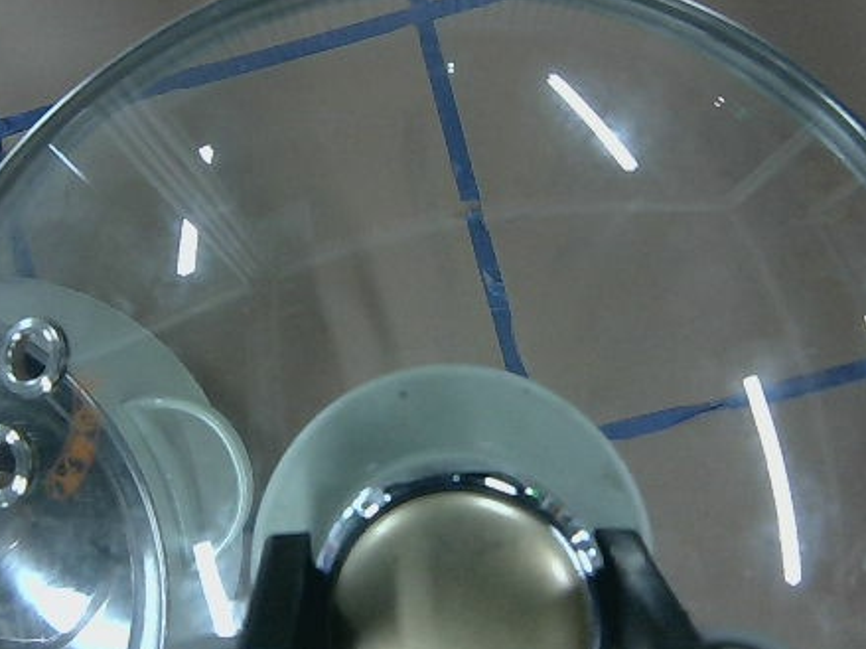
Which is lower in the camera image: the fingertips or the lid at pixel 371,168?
the fingertips
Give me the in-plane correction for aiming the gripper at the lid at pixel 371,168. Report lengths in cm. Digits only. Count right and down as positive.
(-1.9, -6.6)
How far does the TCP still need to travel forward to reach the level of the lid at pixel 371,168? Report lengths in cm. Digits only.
32.2
